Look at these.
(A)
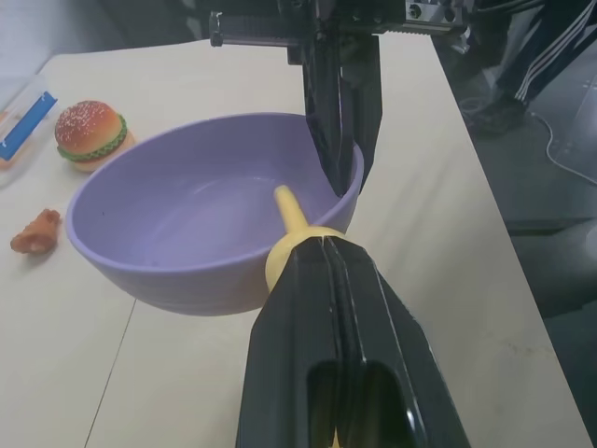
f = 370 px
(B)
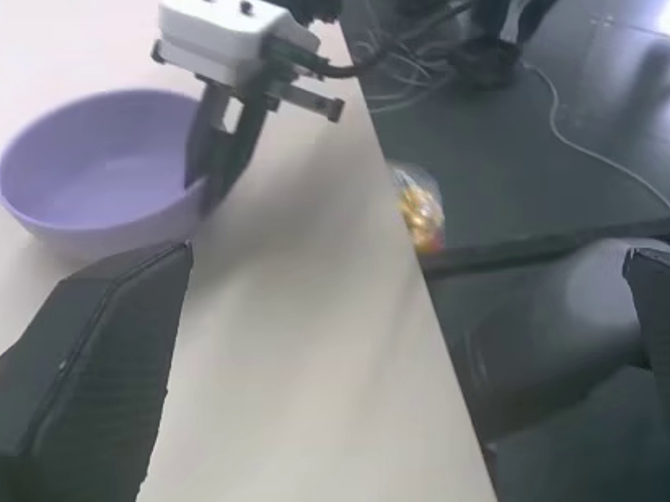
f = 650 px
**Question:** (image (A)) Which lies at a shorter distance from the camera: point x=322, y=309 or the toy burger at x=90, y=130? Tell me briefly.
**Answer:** Between point x=322, y=309 and the toy burger at x=90, y=130, the lens is nearest to point x=322, y=309.

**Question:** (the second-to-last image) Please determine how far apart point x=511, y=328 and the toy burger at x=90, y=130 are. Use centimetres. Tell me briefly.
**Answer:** The Euclidean distance from point x=511, y=328 to the toy burger at x=90, y=130 measures 48.5 cm.

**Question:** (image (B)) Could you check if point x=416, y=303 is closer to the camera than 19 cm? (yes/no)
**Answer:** No

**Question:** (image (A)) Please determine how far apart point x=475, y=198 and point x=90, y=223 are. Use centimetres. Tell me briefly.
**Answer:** The Euclidean distance from point x=475, y=198 to point x=90, y=223 measures 34.4 cm.

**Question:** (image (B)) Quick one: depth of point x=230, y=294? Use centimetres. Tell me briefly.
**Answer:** The range from the camera to point x=230, y=294 is 38.8 cm.

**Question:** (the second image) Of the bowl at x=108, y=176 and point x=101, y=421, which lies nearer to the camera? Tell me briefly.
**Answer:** Depth-wise, of the bowl at x=108, y=176 and point x=101, y=421, the nearer is point x=101, y=421.

